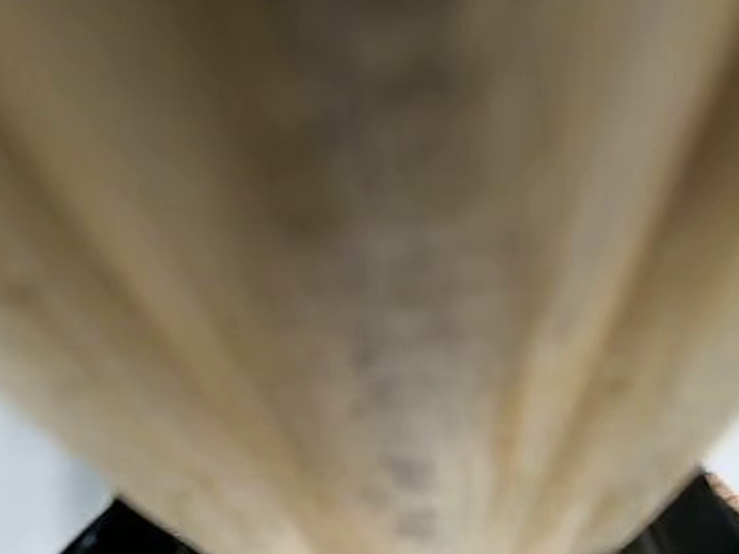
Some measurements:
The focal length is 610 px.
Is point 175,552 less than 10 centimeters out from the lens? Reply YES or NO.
YES
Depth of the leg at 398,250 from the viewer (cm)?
Depth: 5 centimeters.
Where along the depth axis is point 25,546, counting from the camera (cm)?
The camera is 23 centimeters from point 25,546.
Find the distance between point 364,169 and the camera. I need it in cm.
Maybe 5 centimeters.
